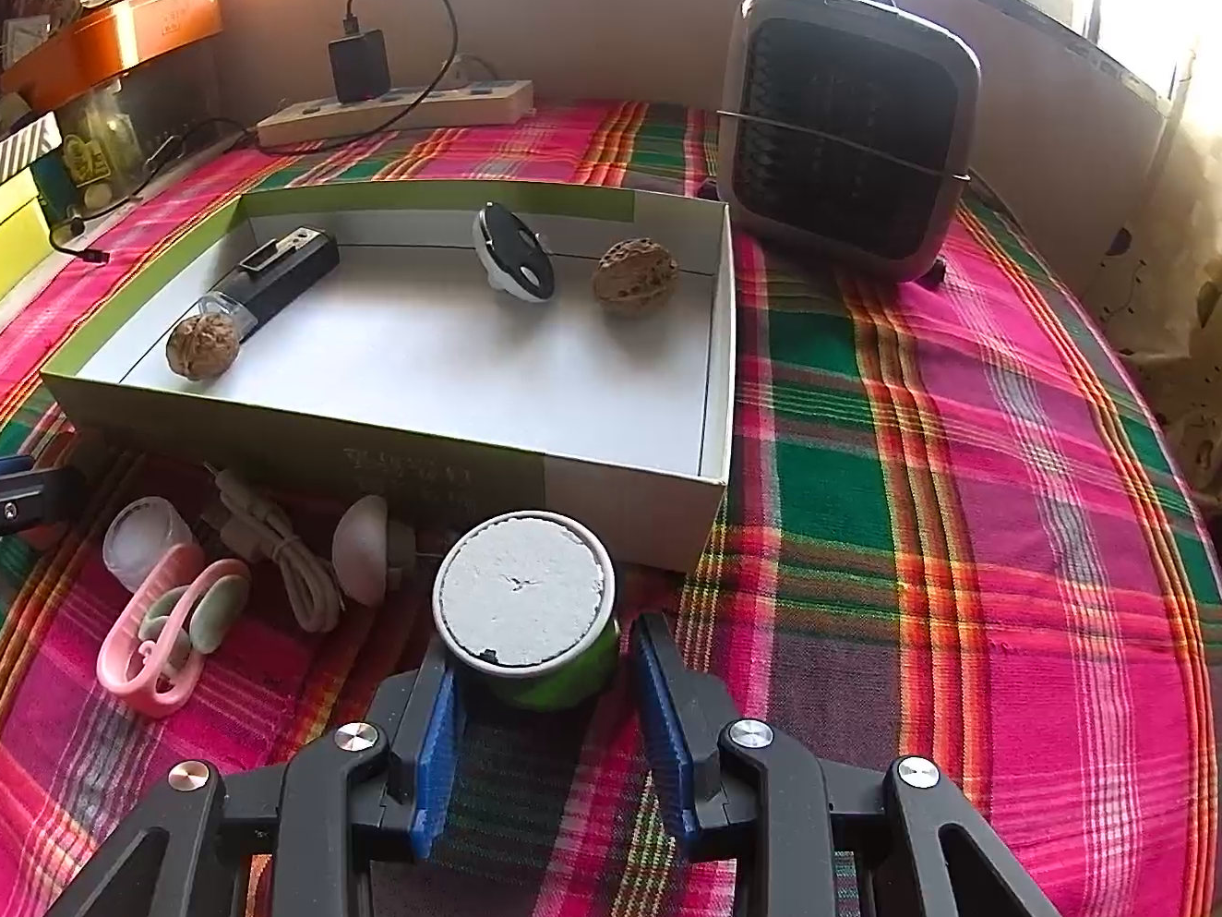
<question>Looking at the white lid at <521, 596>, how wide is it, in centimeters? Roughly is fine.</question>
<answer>3 centimeters.</answer>
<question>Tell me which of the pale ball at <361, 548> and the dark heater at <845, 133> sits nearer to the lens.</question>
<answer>The pale ball.</answer>
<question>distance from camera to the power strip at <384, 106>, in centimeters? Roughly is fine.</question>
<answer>39 centimeters.</answer>
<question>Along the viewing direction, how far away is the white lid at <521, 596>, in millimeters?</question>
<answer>103 millimeters.</answer>
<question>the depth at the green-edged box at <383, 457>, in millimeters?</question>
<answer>129 millimeters.</answer>
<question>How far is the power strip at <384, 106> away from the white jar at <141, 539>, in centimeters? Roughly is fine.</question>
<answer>42 centimeters.</answer>
